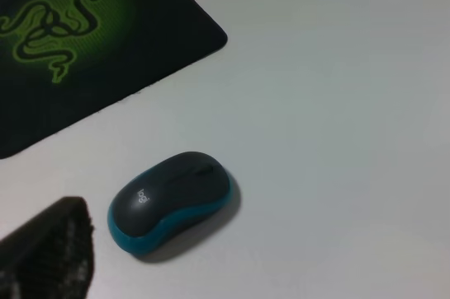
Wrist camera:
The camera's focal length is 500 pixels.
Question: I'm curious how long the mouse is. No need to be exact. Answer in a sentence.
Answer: From one end to the other, the mouse is roughly 0.10 meters.

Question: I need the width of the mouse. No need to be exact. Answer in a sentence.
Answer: The physical width of the mouse comes out to 0.05 meters.

